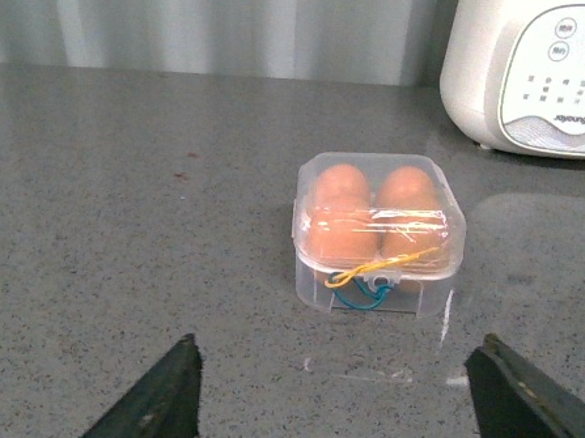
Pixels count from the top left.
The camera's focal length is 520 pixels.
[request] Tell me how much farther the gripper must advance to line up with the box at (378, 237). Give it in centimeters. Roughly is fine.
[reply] Roughly 18 centimeters
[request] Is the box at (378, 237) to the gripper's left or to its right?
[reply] Right
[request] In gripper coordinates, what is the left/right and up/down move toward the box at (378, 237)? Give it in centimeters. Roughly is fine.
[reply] 4 centimeters to the right and 8 centimeters down
